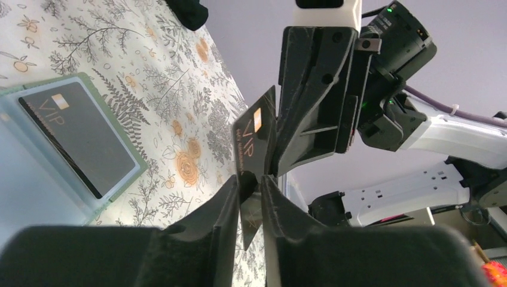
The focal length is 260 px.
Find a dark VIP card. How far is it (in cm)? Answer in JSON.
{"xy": [60, 107], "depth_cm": 18.9}
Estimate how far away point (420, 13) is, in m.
0.574
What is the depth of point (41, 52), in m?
0.202
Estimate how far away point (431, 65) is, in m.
0.620
